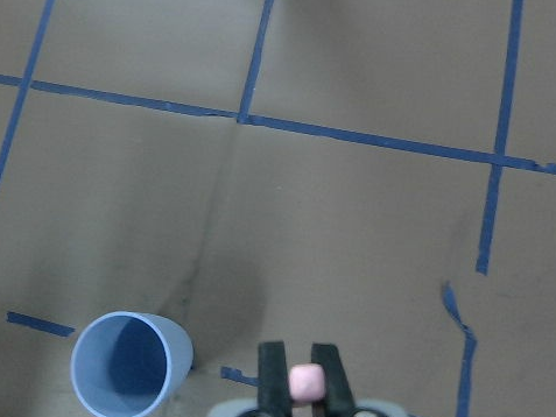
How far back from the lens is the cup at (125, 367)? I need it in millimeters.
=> 479
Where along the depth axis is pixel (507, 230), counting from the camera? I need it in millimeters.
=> 482
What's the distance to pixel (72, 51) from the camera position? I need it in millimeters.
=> 567
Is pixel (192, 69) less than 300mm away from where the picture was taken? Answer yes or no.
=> No
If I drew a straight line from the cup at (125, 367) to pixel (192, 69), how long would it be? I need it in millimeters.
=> 295
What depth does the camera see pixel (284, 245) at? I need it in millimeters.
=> 506
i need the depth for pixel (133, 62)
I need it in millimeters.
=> 555
